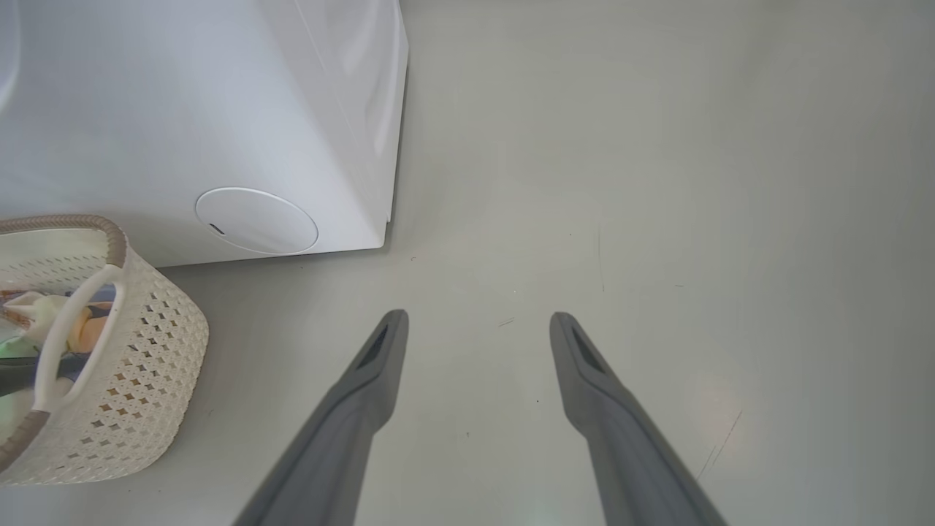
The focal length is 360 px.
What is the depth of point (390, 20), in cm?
47.7
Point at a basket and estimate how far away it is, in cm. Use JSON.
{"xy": [98, 432], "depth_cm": 24.0}
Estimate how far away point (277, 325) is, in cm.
39.2
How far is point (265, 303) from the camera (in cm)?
40.9
